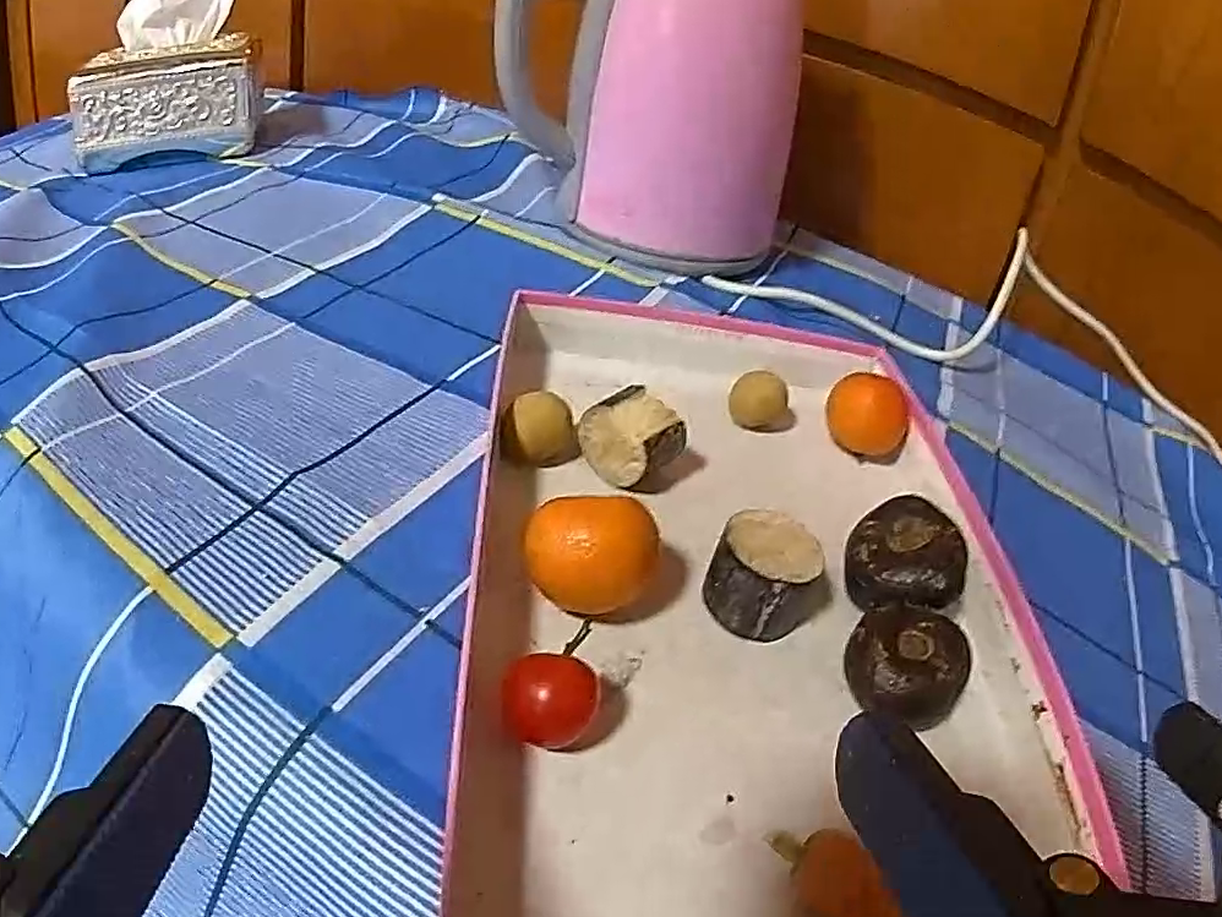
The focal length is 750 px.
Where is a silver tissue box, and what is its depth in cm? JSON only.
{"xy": [164, 102], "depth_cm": 52.7}
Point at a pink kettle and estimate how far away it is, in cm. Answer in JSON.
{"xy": [682, 83], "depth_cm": 37.1}
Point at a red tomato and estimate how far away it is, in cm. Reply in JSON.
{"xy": [550, 702], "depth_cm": 18.7}
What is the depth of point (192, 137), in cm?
55.6
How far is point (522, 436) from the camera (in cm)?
27.9
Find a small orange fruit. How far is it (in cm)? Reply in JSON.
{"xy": [835, 875], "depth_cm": 15.6}
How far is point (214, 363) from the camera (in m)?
0.331
